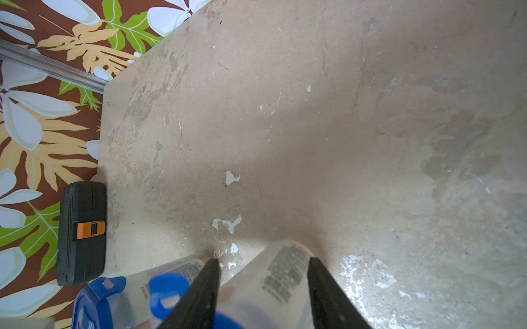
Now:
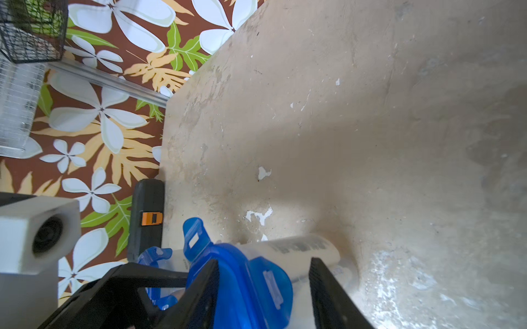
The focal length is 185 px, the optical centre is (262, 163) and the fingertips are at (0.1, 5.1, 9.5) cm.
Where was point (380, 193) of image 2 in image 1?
[349, 201]
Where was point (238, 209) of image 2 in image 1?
[203, 216]
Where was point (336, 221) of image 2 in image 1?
[308, 228]
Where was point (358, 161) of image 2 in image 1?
[329, 170]
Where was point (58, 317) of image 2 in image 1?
out of view
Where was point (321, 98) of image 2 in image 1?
[292, 103]
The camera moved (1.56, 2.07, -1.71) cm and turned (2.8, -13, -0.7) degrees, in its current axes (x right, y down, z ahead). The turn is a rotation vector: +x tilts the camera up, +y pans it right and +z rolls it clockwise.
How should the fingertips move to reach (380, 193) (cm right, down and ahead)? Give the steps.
In image 1: (349, 201)
Lens distortion: small
Without the rotation = (349, 201) rotated by (-2.8, 13, 0.7) degrees = (408, 219)
Shift in x = 408 − 380 = 28 px
Pixels from centre = 408 − 262 = 146 px
Depth = (focal length × move right − pixels from centre × move ahead) / shift = (185 × 1.56 − 146 × (-1.71)) / 28 = (288.6 − (-249.66)) / 28 = 538.26 / 28 = 19.2 cm
Right of the camera ≈ 12.3 cm
Down from the camera ≈ 2.8 cm
Offset = (right, down, depth) − fingertips = (12.3, 2.8, 19.2) − (0.1, 5.1, 9.5) = (12.2, -2.3, 9.7) cm
Is that point where the fingertips would close? no
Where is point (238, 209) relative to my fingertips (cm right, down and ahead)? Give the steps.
In image 1: (203, 216)
Lens distortion: small
Without the rotation = (203, 216) rotated by (-2.8, 13, 0.7) degrees = (246, 223)
Shift in y = 223 − 209 = 14 px
Pixels from centre = 223 − 163 = 60 px
Depth = (focal length × move down − pixels from centre × move ahead) / shift = (185 × 2.07 − 60 × (-1.71)) / 14 = (382.95 − (-102.6)) / 14 = 485.55 / 14 = 34.7 cm
Right of the camera ≈ -4.4 cm
Down from the camera ≈ 8.0 cm
Offset = (right, down, depth) − fingertips = (-4.4, 8.0, 34.7) − (0.1, 5.1, 9.5) = (-4.5, 2.9, 25.2) cm
Is that point where the fingertips would close? no
